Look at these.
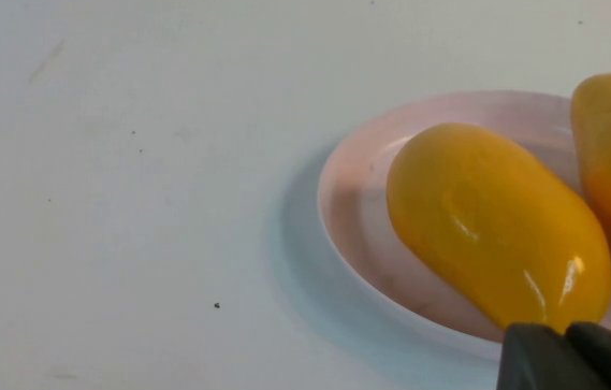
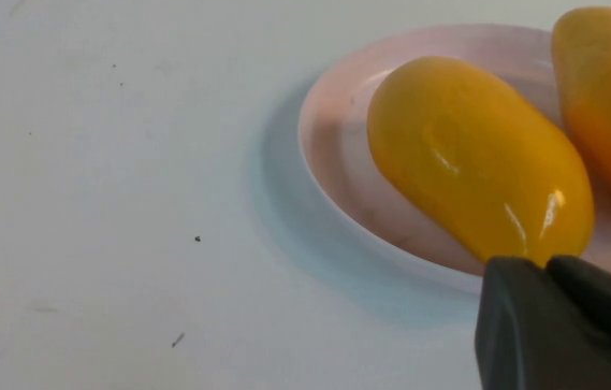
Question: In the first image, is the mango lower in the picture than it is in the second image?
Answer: yes

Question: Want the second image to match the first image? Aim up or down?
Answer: up

